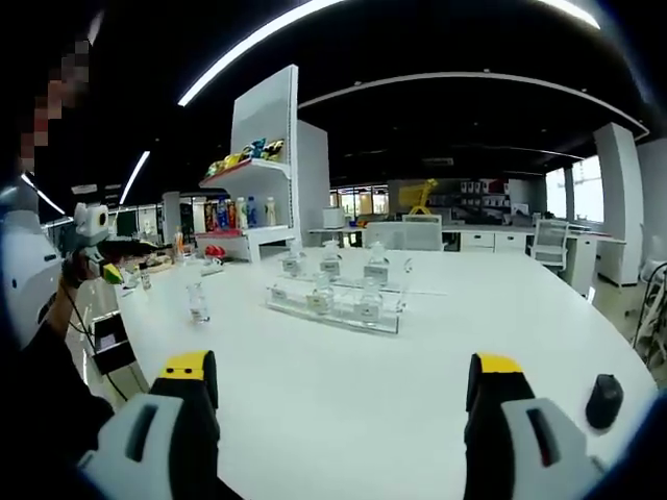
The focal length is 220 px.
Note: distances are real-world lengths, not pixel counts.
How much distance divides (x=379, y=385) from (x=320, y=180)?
3760 mm

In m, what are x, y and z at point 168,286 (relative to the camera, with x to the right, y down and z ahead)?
(-0.693, 0.145, 0.666)

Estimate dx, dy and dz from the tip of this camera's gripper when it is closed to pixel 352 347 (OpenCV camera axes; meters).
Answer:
(0.007, 0.111, 0.224)

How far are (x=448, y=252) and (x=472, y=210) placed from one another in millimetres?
4458

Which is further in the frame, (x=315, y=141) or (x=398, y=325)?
(x=315, y=141)

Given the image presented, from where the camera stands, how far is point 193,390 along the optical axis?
0.203 feet

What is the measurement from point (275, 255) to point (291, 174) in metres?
0.51

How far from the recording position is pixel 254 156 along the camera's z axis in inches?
42.95

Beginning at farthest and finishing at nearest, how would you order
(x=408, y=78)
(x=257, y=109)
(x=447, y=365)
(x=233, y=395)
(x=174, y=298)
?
(x=408, y=78) → (x=257, y=109) → (x=174, y=298) → (x=447, y=365) → (x=233, y=395)

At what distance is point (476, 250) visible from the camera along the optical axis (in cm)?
211.9

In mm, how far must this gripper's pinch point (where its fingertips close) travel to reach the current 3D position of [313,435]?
157

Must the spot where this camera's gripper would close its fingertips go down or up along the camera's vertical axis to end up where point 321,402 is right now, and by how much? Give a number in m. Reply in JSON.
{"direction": "down", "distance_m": 0.134}

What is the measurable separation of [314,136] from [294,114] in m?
2.52

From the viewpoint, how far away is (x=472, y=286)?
56.8 centimetres

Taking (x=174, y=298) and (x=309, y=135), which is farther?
(x=309, y=135)

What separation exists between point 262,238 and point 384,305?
898mm

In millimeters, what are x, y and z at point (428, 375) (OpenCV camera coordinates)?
(122, 176, 257)

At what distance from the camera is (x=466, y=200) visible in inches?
182.09

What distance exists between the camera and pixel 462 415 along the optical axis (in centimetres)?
17.2

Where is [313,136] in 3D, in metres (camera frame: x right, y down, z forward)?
(-0.510, -1.996, 3.476)

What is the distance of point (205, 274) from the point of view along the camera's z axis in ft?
2.79

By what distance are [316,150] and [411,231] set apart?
3.01 m

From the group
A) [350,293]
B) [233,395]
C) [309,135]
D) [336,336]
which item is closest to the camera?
[233,395]

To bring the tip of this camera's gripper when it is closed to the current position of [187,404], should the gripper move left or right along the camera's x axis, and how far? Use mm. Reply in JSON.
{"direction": "left", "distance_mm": 73}

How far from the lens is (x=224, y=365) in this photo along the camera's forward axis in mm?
287

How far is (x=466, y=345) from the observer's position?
1.013ft

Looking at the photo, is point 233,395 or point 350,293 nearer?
point 233,395
